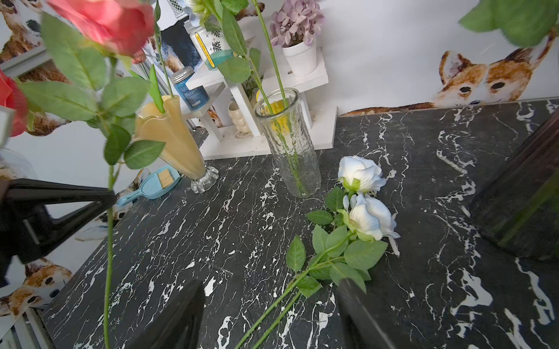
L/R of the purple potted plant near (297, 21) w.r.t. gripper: right
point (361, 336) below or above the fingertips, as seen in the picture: below
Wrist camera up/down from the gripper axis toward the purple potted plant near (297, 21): up
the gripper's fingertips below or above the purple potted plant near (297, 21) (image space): below
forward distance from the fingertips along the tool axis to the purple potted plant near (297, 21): 349mm
